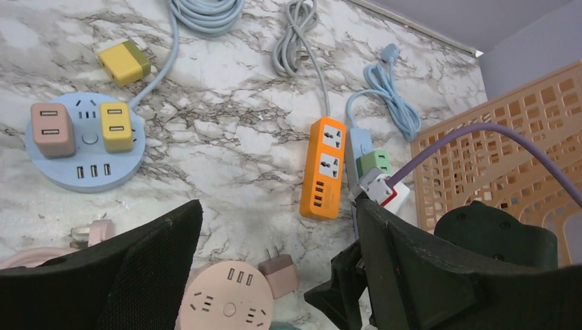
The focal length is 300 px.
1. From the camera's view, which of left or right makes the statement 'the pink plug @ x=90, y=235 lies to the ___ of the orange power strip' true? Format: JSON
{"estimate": "left"}
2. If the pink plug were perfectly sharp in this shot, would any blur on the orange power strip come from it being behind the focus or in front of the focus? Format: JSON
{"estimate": "behind the focus"}
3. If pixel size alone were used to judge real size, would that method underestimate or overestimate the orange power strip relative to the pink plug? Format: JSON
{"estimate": "underestimate"}
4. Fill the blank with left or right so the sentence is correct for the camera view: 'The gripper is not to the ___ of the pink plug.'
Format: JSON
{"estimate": "left"}
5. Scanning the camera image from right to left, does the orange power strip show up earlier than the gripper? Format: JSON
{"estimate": "yes"}
